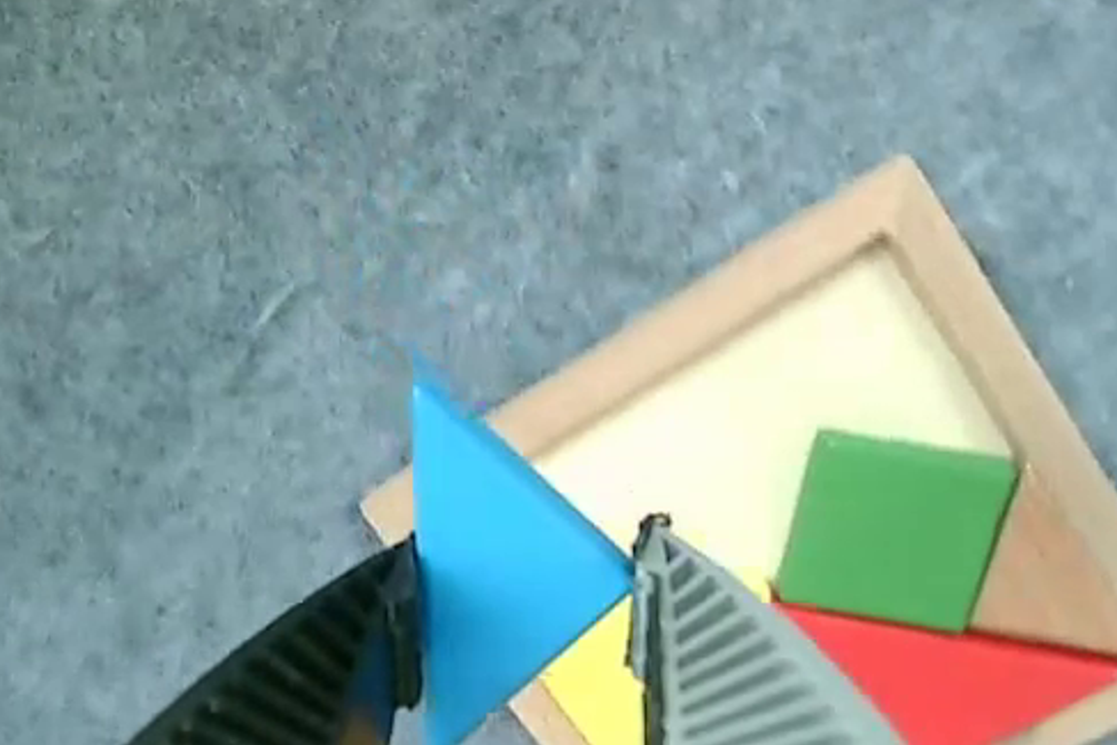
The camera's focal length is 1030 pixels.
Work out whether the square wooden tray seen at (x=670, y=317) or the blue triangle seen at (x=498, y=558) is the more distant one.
The square wooden tray, I'd say.
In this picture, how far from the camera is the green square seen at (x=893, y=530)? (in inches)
About 7.7 in.
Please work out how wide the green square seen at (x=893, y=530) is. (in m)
My estimate is 0.037 m.
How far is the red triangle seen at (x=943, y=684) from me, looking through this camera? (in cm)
20.2 cm from the camera.
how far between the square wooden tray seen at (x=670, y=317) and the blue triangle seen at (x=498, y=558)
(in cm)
It comes to 8.4 cm.
